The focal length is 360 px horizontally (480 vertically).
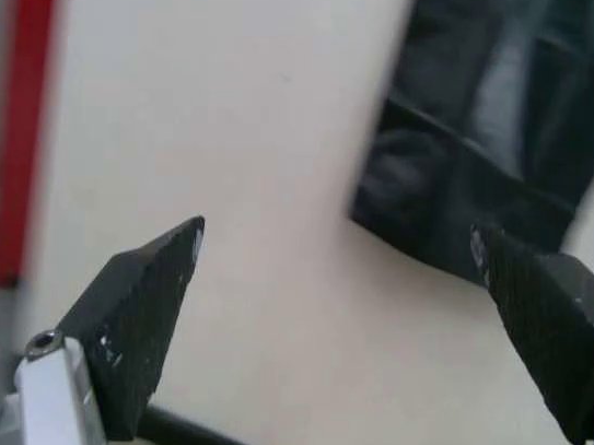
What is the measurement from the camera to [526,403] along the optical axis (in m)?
0.54

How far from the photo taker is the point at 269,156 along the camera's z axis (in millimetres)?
479

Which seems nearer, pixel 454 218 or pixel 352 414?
pixel 454 218

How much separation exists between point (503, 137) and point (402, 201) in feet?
0.45

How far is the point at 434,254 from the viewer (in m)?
0.44

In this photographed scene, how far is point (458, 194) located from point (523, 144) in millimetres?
95

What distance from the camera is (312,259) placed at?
0.51 m

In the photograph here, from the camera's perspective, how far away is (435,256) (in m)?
0.44

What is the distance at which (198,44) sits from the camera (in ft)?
1.48

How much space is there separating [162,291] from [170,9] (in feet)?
1.37

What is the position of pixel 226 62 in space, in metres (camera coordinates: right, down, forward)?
(-0.088, -0.151, 0.455)

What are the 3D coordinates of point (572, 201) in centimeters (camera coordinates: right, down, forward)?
(36.3, -2.1, 44.8)

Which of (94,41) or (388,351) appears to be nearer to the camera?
(94,41)

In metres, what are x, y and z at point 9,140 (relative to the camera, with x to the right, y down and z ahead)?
(-0.492, -0.105, 0.622)

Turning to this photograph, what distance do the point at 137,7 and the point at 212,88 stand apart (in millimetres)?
113

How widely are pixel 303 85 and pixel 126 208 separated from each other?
0.904 ft

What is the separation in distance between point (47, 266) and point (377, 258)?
47.9 cm

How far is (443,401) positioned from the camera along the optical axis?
0.56m

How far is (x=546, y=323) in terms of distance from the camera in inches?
3.45

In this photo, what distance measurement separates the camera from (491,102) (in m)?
0.41
